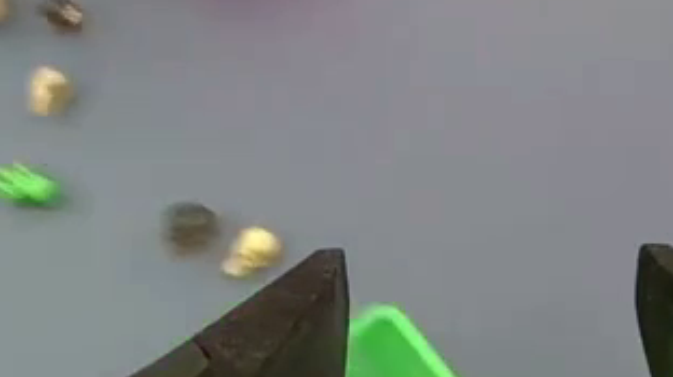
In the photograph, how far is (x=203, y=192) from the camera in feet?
1.130

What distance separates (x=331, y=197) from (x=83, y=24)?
0.614ft

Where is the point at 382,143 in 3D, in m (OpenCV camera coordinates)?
(0.023, -0.022, 0.336)

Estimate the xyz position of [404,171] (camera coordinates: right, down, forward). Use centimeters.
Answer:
(3.2, -0.8, 32.7)

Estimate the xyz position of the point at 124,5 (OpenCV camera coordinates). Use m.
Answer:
(-0.118, -0.104, 0.412)

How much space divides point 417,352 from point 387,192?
0.106m

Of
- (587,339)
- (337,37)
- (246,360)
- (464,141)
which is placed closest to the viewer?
(246,360)

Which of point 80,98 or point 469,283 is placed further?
point 80,98

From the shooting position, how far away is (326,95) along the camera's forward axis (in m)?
0.355

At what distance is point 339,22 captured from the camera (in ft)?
1.234

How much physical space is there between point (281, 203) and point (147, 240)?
0.064 m

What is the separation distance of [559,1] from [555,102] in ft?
0.207

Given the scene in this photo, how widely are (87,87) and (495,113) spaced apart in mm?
215

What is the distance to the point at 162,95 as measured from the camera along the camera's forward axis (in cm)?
37.6

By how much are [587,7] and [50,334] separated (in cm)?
29.9

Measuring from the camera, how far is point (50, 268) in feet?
1.122

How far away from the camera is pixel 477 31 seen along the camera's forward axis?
0.355 metres

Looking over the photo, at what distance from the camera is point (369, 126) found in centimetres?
34.2

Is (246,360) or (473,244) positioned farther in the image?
(473,244)

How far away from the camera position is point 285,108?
1.170 ft

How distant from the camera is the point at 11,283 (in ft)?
1.124

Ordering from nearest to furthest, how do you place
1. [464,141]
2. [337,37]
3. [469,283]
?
1. [469,283]
2. [464,141]
3. [337,37]

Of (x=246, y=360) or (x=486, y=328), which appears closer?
(x=246, y=360)
